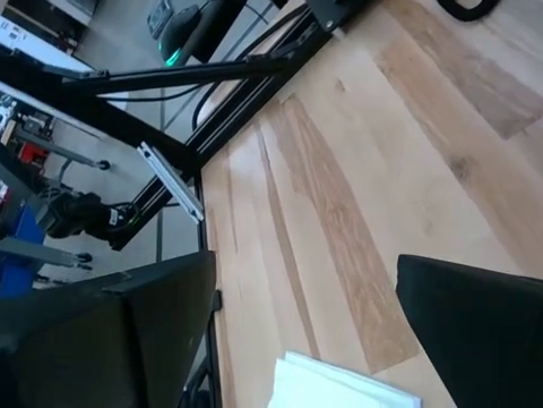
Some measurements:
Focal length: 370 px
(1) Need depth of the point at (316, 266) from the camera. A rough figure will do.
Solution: 0.38m
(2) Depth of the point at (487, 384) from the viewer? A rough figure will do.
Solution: 0.08m
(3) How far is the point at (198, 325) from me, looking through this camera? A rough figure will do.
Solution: 0.10m
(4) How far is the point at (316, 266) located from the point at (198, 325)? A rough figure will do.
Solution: 0.29m
